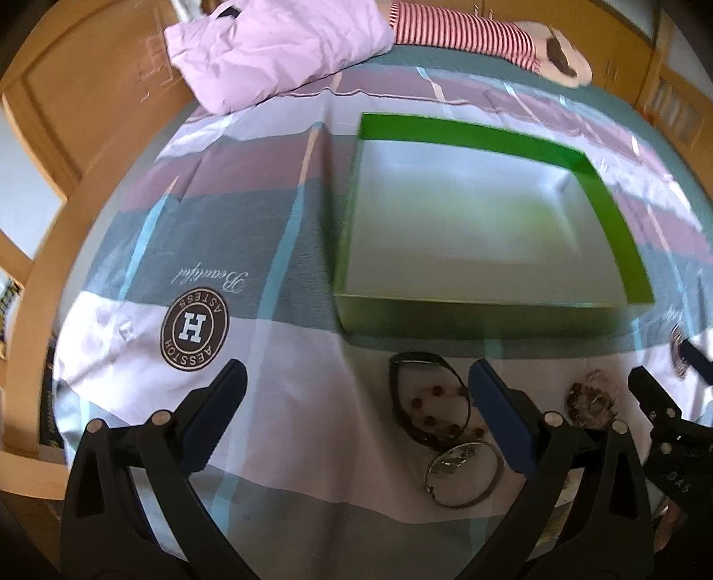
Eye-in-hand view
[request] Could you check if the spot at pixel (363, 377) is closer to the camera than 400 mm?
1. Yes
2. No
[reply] 1
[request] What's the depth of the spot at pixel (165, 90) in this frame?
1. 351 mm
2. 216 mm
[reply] 1
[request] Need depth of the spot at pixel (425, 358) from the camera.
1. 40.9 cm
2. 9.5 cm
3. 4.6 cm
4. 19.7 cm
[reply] 4
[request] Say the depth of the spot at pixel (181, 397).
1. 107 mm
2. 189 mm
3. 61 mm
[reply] 2
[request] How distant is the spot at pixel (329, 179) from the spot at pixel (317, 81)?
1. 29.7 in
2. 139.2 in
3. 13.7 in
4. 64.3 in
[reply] 3
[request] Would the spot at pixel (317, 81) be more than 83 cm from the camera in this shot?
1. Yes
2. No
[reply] 2
